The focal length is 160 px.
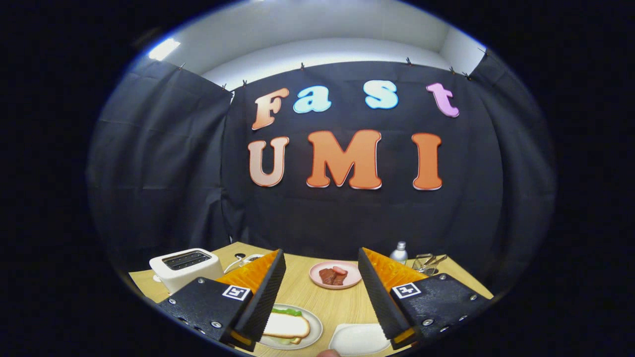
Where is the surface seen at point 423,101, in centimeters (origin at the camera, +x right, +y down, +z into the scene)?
(55.0, -52.3, 64.4)

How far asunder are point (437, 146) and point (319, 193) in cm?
65.9

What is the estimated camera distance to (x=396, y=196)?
27.18 inches

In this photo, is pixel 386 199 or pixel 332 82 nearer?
pixel 386 199

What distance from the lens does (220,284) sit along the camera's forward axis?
0.212 feet

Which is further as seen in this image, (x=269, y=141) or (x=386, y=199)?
(x=269, y=141)

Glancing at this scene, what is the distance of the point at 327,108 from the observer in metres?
0.81

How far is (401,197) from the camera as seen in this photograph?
0.68 meters

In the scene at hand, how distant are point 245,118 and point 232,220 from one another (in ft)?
2.87

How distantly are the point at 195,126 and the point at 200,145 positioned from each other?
0.604ft

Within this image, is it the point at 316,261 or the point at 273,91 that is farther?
the point at 273,91

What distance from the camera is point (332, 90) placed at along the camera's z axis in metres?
0.81

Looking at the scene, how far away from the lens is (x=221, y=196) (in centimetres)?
102.5

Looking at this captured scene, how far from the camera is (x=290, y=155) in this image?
86.8 centimetres

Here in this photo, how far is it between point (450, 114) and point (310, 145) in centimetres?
82.5

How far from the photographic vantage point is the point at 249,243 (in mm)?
1016

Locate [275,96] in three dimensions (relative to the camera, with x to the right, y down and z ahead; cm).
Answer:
(-32.8, -71.2, 94.8)
